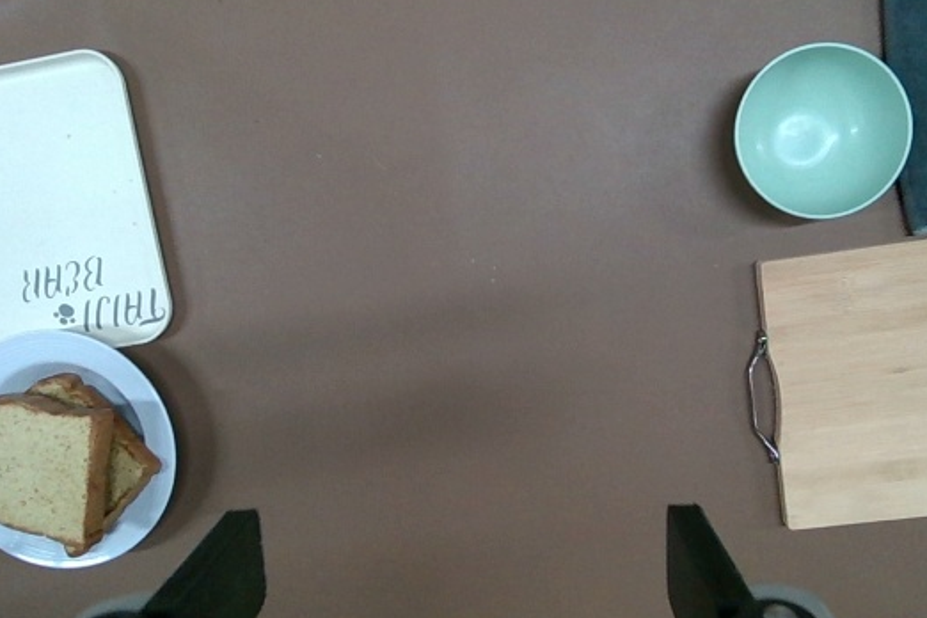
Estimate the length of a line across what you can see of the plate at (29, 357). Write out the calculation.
True span ≈ 22.1 cm
Edges: (57, 331), (57, 567)
Span in pixels = 567 − 331 = 236 px
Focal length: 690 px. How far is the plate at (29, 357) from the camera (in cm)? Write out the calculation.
Distance from the camera = focal length × true span ÷ span in pixels = 690 × 22.1 ÷ 236 = 64.6 cm
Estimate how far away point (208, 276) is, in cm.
61.8
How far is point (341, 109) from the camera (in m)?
0.60
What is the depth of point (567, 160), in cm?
59.0
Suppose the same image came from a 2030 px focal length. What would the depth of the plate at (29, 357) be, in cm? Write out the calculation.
Distance from the camera = focal length × true span ÷ span in pixels = 2030 × 22.1 ÷ 236 = 190.1 cm
